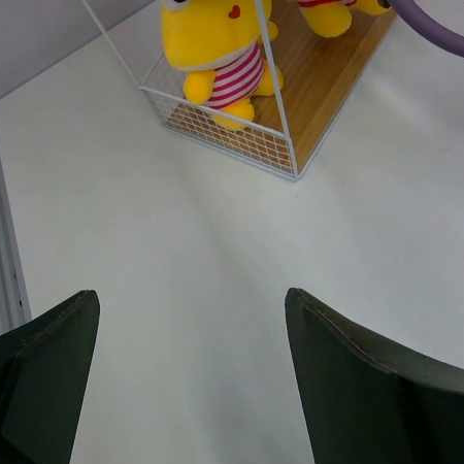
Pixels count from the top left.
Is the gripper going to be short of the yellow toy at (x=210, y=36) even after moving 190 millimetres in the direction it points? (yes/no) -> yes
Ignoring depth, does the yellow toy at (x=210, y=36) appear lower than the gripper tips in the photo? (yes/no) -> no
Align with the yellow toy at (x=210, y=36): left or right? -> right
